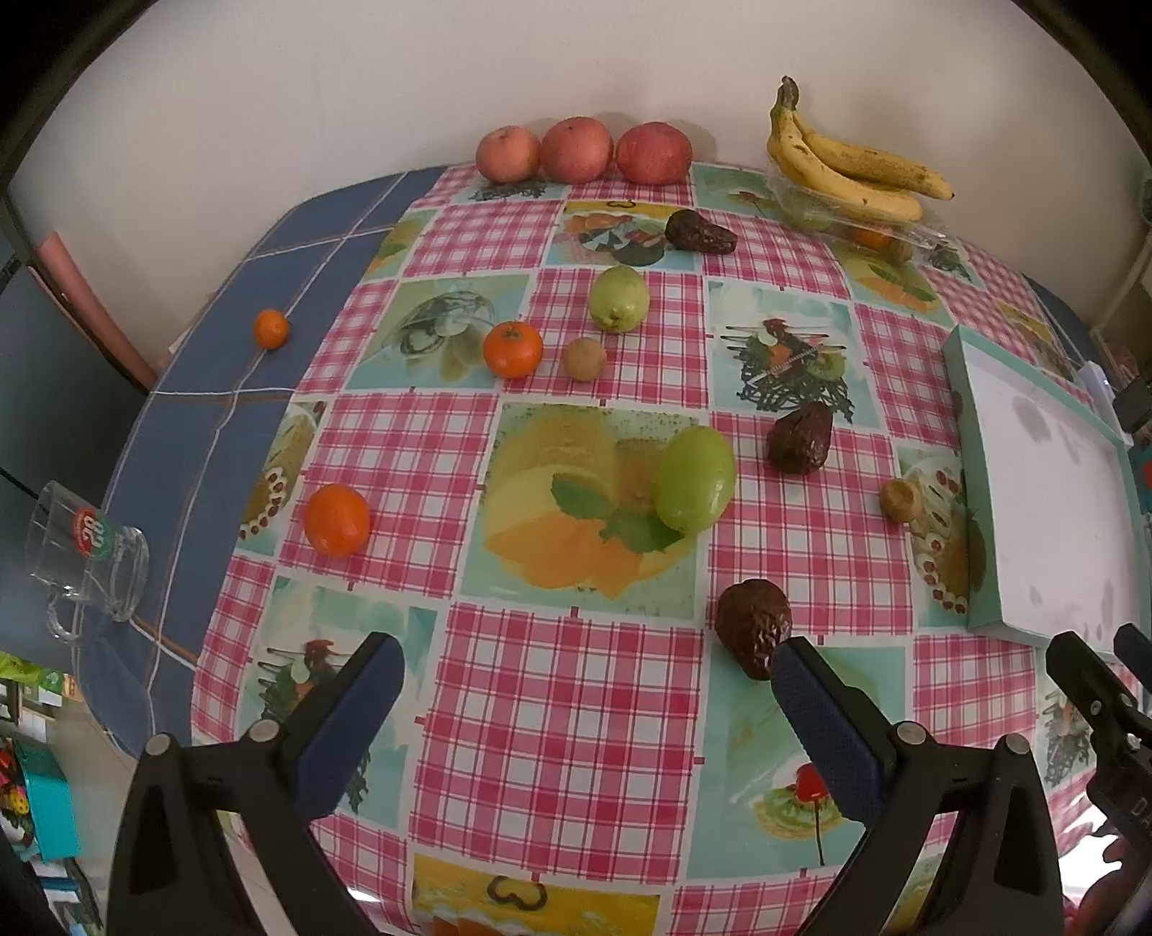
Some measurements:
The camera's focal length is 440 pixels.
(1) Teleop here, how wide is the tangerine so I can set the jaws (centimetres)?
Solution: About 3.6cm.
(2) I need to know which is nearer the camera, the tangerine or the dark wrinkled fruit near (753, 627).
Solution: the dark wrinkled fruit
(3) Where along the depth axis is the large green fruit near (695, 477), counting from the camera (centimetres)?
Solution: Its depth is about 19.5cm.
